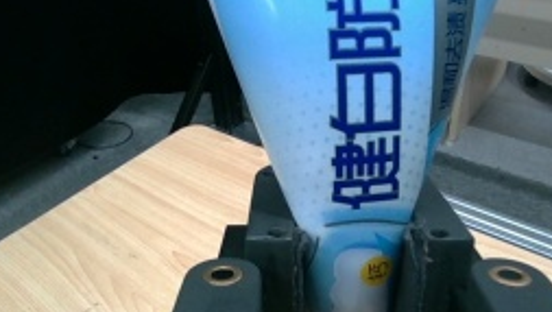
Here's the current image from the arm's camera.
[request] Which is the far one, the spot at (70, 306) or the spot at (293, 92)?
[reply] Between the spot at (293, 92) and the spot at (70, 306), the one that lies farther from the camera is the spot at (70, 306).
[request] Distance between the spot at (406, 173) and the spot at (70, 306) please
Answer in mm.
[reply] Measured point to point, the spot at (406, 173) and the spot at (70, 306) are 408 mm apart.
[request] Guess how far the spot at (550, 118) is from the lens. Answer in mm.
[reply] Measured from the camera, the spot at (550, 118) is 1615 mm away.
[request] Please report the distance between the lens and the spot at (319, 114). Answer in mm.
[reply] The spot at (319, 114) sits 72 mm from the camera.
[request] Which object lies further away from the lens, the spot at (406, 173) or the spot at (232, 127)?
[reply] In terms of distance to the camera, between the spot at (406, 173) and the spot at (232, 127) the larger belongs to the spot at (232, 127).
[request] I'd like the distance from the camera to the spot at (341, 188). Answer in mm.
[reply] The depth at the spot at (341, 188) is 76 mm.
